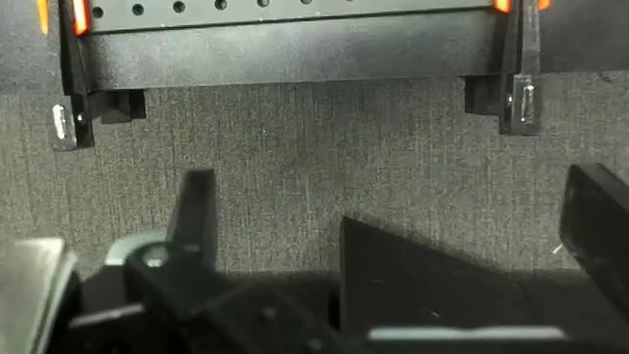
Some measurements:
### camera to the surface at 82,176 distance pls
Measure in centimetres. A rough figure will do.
Estimated at 122 centimetres.

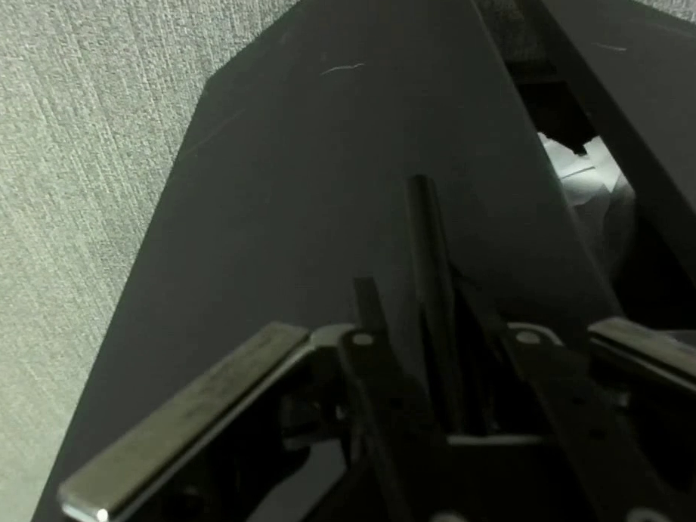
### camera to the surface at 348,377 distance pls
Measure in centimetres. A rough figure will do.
Estimated at 11 centimetres.

